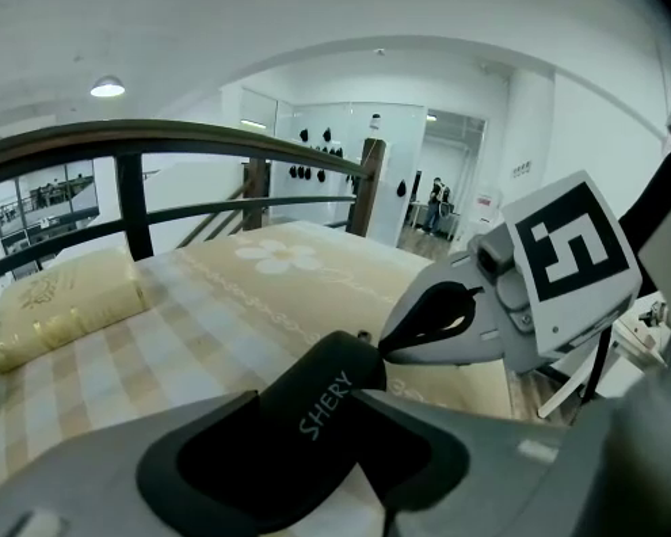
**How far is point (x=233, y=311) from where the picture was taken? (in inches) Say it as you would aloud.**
Nine inches.

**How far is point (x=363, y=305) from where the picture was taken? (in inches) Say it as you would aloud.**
Twelve inches.

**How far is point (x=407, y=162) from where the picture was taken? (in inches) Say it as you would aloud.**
One hundred twenty-three inches.

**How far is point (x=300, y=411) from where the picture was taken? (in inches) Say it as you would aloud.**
Three inches.

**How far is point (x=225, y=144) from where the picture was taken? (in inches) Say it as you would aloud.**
Nineteen inches.

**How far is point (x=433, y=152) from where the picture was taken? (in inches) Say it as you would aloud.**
One hundred sixty-six inches.

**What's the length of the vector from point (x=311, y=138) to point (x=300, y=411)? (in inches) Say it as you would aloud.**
One hundred seventy-five inches.

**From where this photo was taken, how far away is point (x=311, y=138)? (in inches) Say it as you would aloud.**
One hundred forty-four inches.

